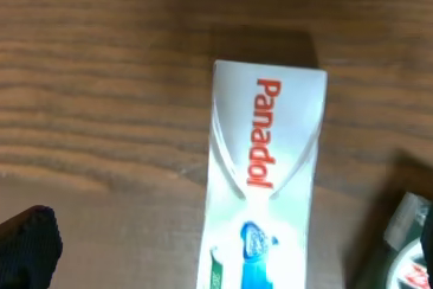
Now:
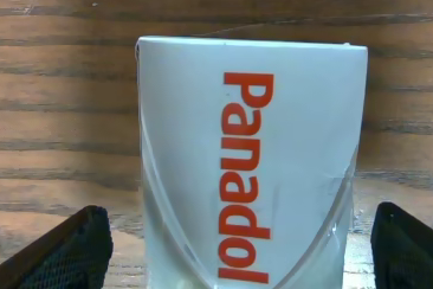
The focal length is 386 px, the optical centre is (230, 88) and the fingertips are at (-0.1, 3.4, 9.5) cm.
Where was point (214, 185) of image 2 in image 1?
[248, 134]
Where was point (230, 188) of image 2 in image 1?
[256, 136]
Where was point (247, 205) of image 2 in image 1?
[264, 145]
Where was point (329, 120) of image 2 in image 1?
[306, 105]
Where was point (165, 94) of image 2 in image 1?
[228, 87]
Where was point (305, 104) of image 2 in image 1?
[295, 97]
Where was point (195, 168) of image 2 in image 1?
[239, 125]
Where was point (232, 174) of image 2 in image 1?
[257, 129]
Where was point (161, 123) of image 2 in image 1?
[223, 101]
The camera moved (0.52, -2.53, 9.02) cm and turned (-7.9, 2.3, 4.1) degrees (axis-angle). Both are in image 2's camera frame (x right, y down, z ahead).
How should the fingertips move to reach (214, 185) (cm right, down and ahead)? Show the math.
Match in image 1: (248, 134)
Lens distortion: small
Corrected for the turn = (248, 134) rotated by (7.9, -2.3, -4.1) degrees = (234, 80)
Disparity in y = 80 - 185 = -105 px
Pixels from centre = 80 - 88 = -8 px
Depth = (focal length * move down - pixels from centre * move ahead) / disparity = (386 * (-2.53) - (-8) * 9.02) / (-105) = (-976.58 - (-72.16)) / (-105) = -904.42 / (-105) = 8.6 cm
Right of the camera = (x - centre x) * depth / focal length = (214 - 230) * 8.6 / 386 = -0.4 cm
Down from the camera = (y - centre y) * depth / focal length = (185 - 88) * 8.6 / 386 = 2.2 cm
Offset = (right, down, depth) - fingertips = (-0.4, 2.2, 8.6) - (-0.1, 3.4, 9.5) = (-0.3, -1.2, -0.9) cm
Is that point where the fingertips would close? maybe
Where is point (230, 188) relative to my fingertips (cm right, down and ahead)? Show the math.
Match in image 1: (256, 136)
Lens distortion: small
Corrected for the turn = (256, 136) rotated by (7.9, -2.3, -4.1) degrees = (242, 81)
Disparity in y = 81 - 188 = -107 px
Pixels from centre = 81 - 88 = -7 px
Depth = (focal length * move down - pixels from centre * move ahead) / disparity = (386 * (-2.53) - (-7) * 9.02) / (-107) = (-976.58 - (-63.14)) / (-107) = -913.44 / (-107) = 8.5 cm
Right of the camera = (x - centre x) * depth / focal length = (230 - 230) * 8.5 / 386 = 0.0 cm
Down from the camera = (y - centre y) * depth / focal length = (188 - 88) * 8.5 / 386 = 2.2 cm
Offset = (right, down, depth) - fingertips = (0.0, 2.2, 8.5) - (-0.1, 3.4, 9.5) = (0.1, -1.2, -1.0) cm
Is that point where the fingertips would close? maybe
